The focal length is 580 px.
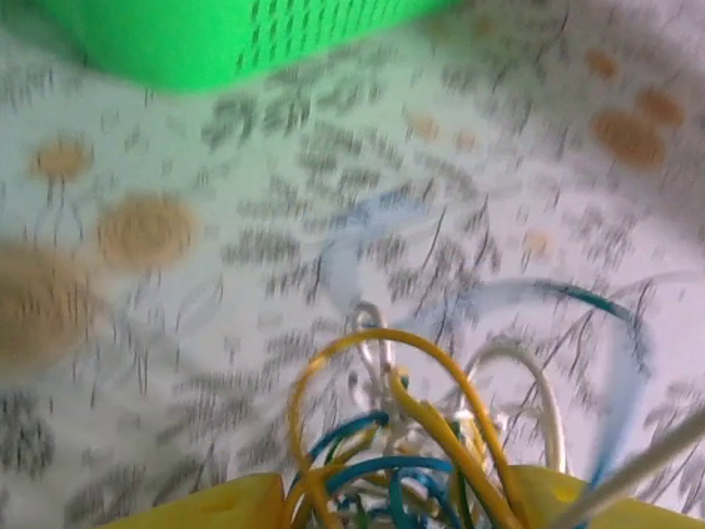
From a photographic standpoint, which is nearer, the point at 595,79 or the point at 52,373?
the point at 52,373

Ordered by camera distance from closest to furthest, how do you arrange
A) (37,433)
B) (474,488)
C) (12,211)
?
(474,488) < (37,433) < (12,211)

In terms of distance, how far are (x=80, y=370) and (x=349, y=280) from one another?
0.083 meters

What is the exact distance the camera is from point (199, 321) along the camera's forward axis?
0.561 ft

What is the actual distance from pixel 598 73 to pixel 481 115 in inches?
3.56

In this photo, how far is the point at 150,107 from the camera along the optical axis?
0.697ft

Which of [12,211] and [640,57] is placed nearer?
[12,211]

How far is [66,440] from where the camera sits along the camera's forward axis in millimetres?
145

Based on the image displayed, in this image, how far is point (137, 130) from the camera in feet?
0.674

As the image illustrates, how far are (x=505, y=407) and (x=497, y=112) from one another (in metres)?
0.141

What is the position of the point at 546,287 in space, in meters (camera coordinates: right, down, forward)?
(0.072, 0.008, 0.209)

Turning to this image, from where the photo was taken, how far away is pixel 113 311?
16.7 cm

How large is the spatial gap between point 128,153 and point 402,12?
0.453ft

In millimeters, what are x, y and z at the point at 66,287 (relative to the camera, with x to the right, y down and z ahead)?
(-81, 7, 168)

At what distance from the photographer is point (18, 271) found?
0.167m

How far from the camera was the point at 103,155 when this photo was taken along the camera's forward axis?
196 mm

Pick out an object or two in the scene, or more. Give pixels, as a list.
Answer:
- cables [408,502]

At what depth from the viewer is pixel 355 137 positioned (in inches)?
8.99
